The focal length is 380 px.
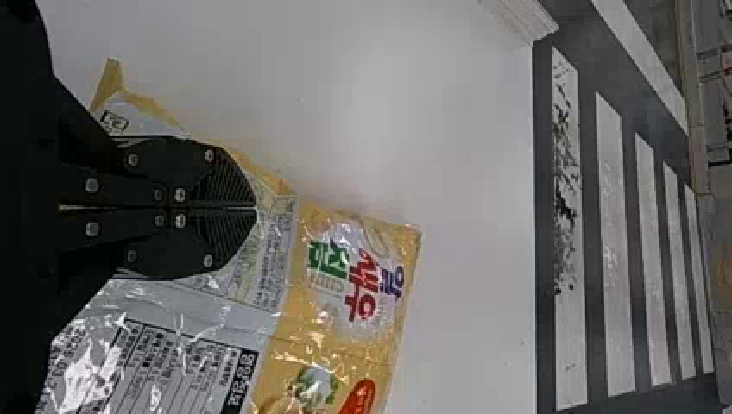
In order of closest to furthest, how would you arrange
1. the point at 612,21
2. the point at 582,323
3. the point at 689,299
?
the point at 582,323, the point at 612,21, the point at 689,299

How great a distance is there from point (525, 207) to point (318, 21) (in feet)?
1.167

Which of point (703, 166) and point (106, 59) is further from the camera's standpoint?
point (703, 166)

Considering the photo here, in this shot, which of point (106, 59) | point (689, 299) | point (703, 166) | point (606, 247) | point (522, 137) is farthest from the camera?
point (703, 166)

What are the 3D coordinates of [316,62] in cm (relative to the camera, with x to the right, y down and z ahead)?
(-4.7, -12.1, 31.6)

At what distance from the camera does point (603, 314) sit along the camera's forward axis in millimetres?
2554

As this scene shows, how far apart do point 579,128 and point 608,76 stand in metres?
0.990

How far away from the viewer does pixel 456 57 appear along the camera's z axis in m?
0.448

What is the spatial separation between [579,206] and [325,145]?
260.1 centimetres

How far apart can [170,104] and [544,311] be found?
7.171 ft

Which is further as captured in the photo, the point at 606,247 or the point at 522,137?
the point at 606,247

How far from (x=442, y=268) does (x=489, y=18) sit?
13.94 inches

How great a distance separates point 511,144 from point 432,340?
289mm

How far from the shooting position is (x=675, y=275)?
391.0 cm

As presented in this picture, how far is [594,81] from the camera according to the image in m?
2.964

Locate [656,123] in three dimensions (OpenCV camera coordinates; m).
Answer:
(3.146, -0.908, 4.101)

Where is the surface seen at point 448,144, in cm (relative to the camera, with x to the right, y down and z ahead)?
(8.5, -6.9, 41.9)

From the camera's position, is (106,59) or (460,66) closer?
(106,59)

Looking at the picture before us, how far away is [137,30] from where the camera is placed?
230 millimetres

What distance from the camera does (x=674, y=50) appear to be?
16.928 ft

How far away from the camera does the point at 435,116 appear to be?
410mm

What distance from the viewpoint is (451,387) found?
1.229ft

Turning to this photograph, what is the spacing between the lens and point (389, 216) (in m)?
0.348
